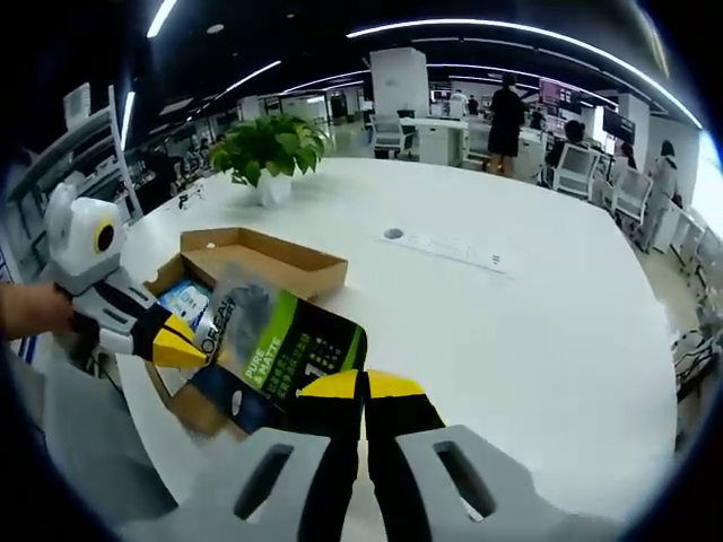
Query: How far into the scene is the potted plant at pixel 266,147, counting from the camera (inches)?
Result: 22.4 in
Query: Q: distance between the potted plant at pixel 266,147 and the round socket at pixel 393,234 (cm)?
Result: 43.7 cm
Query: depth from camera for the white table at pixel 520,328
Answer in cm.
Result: 27.3 cm
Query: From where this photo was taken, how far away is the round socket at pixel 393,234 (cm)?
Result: 49.0 cm
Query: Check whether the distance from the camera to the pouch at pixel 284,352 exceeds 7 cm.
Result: Yes
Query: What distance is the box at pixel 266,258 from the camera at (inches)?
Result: 17.1 in
